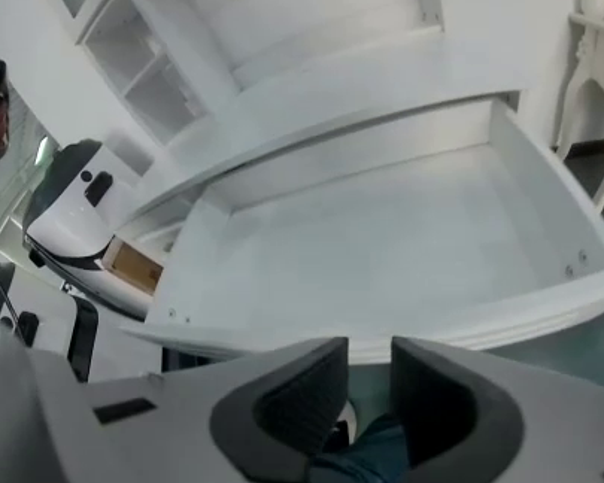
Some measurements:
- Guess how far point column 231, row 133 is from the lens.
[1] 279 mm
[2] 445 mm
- [2]
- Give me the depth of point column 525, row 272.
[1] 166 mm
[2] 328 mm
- [1]
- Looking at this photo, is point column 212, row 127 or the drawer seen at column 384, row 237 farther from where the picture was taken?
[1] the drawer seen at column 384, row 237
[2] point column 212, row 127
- [2]
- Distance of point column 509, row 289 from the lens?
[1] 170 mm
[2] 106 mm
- [1]
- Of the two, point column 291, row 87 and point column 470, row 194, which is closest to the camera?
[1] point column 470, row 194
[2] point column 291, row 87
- [1]
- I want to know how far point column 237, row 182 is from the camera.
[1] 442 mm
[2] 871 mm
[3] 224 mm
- [1]
